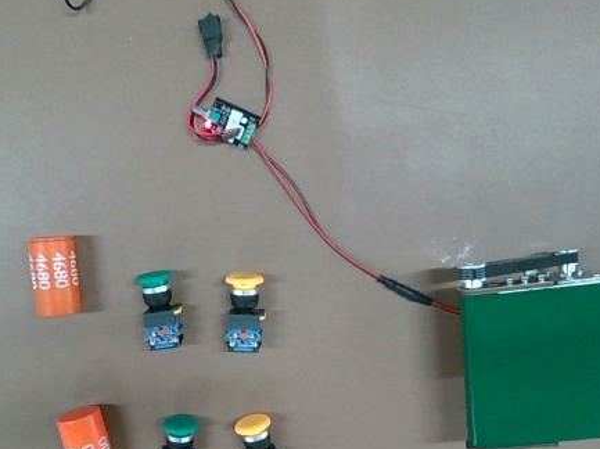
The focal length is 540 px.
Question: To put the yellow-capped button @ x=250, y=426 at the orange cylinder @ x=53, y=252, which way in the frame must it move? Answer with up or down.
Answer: Up

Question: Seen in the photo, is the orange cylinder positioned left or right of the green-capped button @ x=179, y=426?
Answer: Left

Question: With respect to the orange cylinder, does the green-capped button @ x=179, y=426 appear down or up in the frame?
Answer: Down

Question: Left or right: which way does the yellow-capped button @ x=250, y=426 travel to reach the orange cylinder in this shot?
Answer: Left

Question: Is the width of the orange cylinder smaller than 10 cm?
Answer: Yes

